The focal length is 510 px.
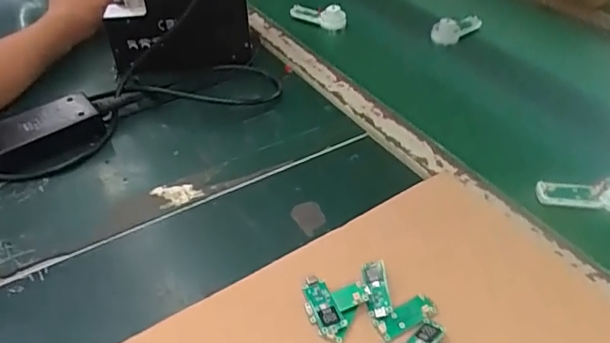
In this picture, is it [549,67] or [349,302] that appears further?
[549,67]

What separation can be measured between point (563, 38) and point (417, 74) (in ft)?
0.87

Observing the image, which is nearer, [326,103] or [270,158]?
[270,158]

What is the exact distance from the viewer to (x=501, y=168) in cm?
84.3

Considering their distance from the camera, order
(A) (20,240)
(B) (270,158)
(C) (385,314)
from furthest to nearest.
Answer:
(B) (270,158), (A) (20,240), (C) (385,314)

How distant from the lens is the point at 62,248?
447mm

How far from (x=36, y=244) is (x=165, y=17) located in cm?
30.0

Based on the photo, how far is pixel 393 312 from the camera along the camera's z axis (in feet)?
1.27

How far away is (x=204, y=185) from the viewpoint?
0.50 meters

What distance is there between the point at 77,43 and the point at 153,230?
0.36 metres

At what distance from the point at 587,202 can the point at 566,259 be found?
0.08 meters

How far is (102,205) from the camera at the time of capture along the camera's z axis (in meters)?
0.48

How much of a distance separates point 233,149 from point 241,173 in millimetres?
33

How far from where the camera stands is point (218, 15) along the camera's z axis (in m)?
0.62

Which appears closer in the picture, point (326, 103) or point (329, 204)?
point (329, 204)

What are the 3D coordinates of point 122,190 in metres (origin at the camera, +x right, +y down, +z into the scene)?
(-0.178, 0.018, 0.498)

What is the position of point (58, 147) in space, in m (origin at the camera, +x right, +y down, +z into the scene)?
(-0.261, -0.026, 0.538)

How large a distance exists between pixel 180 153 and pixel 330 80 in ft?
0.73

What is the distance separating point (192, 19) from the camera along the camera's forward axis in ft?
1.99

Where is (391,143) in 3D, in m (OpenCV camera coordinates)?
(0.095, -0.031, 0.555)

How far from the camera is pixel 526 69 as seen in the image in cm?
76.7

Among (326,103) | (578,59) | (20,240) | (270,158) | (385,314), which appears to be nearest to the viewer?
(385,314)

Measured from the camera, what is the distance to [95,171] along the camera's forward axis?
20.33 inches
